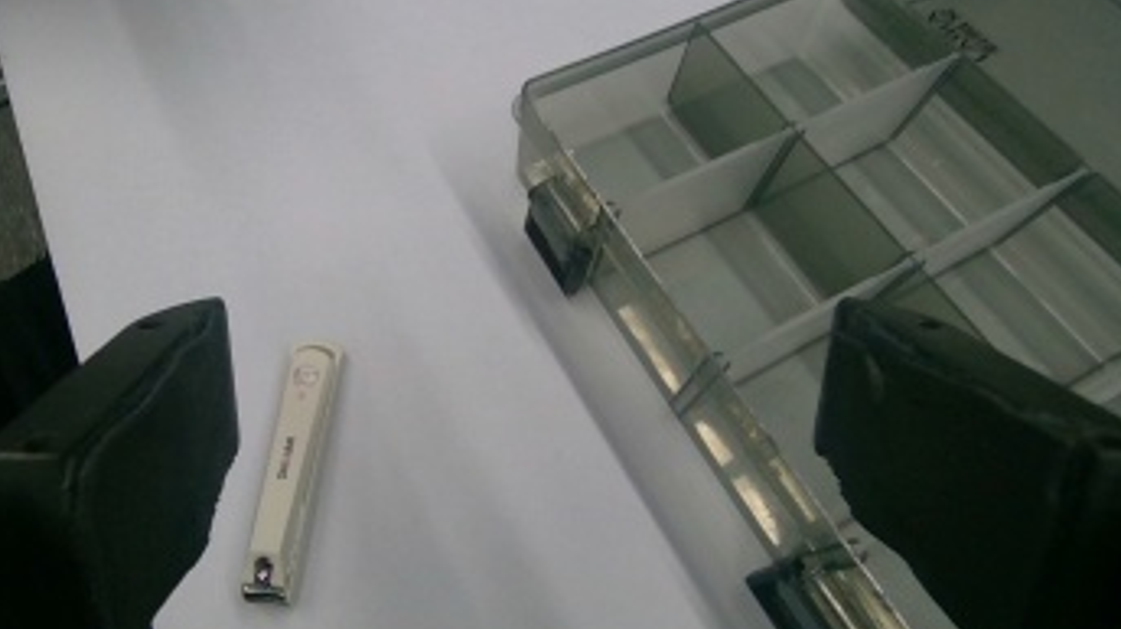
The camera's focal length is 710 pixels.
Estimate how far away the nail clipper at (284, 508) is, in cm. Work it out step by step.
Real span ≈ 6.8 cm
Endpoints: (267, 598), (318, 343)
Apparent span = √((318 - 267)² + (598 - 343)²) = 260 px
Distance = focal length × real span / apparent span = 710 × 6.8 / 260 = 18.6 cm
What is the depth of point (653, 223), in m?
0.206
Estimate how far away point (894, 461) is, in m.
0.080
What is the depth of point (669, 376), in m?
0.198
